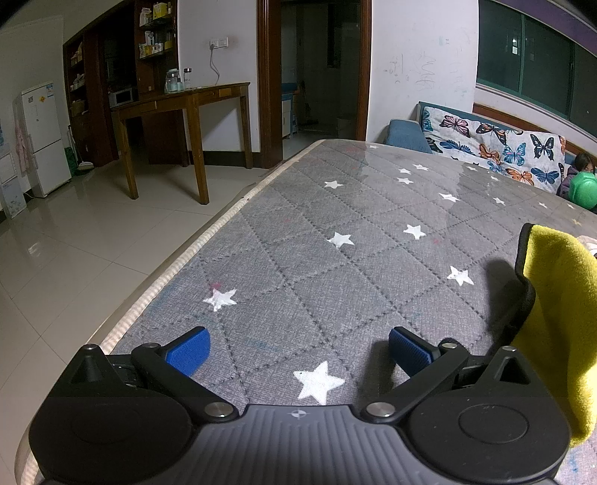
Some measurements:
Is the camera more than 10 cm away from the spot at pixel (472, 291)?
yes
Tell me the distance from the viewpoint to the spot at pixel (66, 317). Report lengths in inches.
approx. 36.7 in
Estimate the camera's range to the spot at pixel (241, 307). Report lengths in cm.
approx. 18.1 cm
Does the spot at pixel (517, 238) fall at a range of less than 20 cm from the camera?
no
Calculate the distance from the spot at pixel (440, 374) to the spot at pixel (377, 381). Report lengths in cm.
approx. 6.9 cm
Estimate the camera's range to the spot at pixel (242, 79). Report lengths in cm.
approx. 188.6 cm
